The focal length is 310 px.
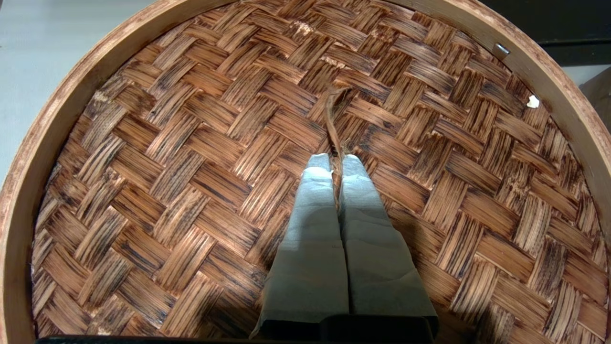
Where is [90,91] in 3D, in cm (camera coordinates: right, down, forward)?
(-10.5, -4.1, 14.9)

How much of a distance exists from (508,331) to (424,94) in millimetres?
106

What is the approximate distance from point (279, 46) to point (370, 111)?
2.26 inches

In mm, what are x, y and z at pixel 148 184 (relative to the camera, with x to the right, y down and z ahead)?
(-68, 4, 133)

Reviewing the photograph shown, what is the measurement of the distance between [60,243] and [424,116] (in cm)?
17.0

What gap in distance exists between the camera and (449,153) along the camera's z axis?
139 mm

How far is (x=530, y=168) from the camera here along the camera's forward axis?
0.465 feet

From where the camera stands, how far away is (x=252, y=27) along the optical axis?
0.160 m

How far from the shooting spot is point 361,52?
156 millimetres

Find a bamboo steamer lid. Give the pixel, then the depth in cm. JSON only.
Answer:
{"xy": [191, 157], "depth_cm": 13.6}

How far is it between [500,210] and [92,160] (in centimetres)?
18.2

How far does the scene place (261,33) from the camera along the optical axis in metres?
0.159

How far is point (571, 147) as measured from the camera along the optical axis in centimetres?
14.8

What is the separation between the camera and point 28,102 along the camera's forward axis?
256 millimetres

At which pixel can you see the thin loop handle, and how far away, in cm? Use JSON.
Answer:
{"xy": [331, 130], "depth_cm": 13.9}

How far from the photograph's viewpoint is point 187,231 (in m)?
0.126
